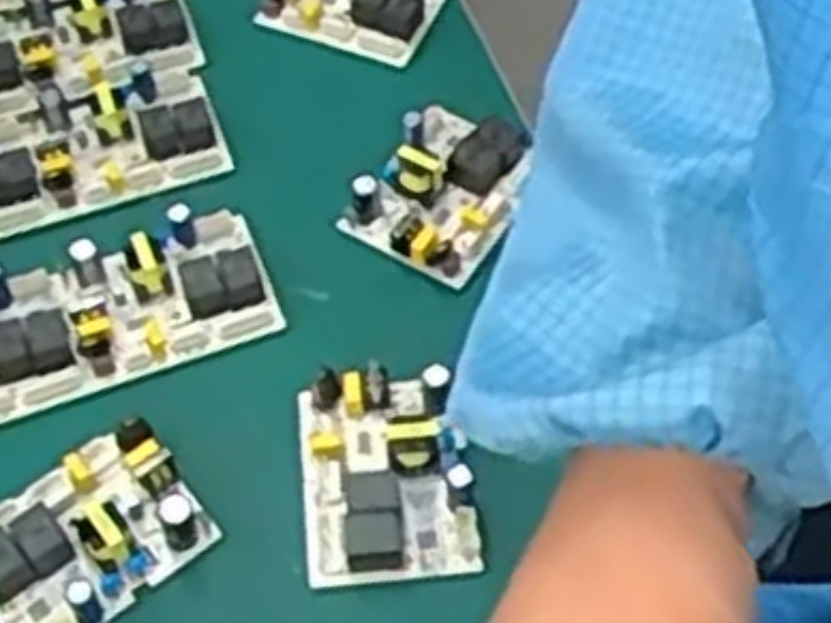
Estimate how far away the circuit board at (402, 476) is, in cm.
56.8
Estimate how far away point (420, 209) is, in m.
0.65
